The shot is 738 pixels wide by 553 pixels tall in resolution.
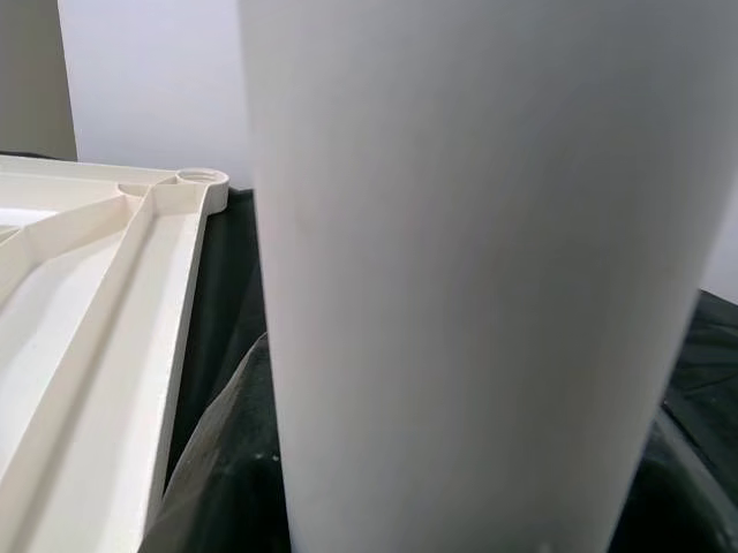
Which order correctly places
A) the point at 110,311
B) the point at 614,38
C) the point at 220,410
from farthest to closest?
the point at 110,311
the point at 220,410
the point at 614,38

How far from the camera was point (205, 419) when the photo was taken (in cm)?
6.9

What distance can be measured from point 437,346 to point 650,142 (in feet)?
0.094

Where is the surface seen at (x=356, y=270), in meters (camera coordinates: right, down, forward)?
(-0.001, 0.000, 0.049)

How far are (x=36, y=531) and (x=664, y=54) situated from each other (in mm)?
245

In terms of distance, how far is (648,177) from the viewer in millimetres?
45

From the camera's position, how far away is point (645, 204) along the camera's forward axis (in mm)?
46

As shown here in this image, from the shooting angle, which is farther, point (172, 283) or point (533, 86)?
point (172, 283)

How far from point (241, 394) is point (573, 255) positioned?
0.156 ft

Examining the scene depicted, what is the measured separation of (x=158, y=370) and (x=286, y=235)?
262 millimetres

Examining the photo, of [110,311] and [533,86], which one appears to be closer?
[533,86]

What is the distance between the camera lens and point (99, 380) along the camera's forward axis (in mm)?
262

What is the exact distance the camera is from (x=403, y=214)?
0.046m

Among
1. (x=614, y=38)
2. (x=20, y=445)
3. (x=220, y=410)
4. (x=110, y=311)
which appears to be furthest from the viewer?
(x=110, y=311)

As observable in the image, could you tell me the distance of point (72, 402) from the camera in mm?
244

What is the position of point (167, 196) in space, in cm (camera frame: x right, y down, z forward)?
(-21.2, -7.6, 49.3)

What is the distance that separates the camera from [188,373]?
0.968 ft

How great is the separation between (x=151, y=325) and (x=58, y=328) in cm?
5.5

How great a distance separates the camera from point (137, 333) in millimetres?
306

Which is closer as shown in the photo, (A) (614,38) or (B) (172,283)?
(A) (614,38)

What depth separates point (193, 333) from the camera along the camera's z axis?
33.9cm

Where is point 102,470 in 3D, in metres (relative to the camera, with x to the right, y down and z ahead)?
(-0.122, 0.093, 0.212)

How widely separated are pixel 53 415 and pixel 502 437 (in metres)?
0.255
